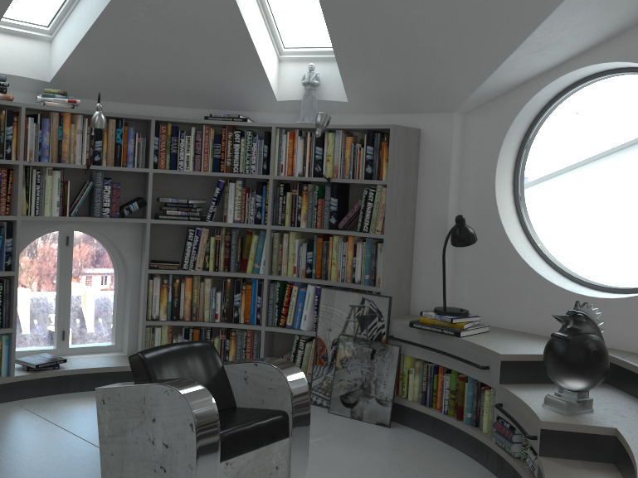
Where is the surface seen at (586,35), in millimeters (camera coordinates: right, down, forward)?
(1605, -1224, 4412)

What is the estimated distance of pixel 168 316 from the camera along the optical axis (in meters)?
5.60

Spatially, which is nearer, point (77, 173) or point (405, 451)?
point (405, 451)

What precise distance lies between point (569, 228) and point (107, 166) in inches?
840

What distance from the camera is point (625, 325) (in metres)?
4.55

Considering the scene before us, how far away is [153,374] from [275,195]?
2.22 m

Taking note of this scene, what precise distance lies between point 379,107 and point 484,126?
2.61 feet

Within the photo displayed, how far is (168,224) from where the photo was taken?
582 cm

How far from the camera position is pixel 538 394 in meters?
4.08

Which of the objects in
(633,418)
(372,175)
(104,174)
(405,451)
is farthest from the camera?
(104,174)

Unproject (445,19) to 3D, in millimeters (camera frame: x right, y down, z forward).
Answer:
(752, -1313, 4370)

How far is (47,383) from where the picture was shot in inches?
206

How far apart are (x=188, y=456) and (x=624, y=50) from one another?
347cm

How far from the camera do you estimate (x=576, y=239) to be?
953 inches

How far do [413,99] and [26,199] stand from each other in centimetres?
281

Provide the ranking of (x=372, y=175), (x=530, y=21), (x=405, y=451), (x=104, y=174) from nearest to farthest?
(x=530, y=21)
(x=405, y=451)
(x=372, y=175)
(x=104, y=174)

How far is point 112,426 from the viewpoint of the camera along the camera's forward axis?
356cm

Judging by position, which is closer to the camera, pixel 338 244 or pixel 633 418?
pixel 633 418

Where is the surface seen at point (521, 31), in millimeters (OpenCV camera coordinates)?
(1157, -1187, 4201)

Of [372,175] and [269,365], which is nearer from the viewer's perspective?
[269,365]

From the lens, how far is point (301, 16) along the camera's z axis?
758 inches

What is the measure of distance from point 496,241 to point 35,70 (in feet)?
11.4

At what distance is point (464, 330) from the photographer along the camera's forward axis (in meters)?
4.69
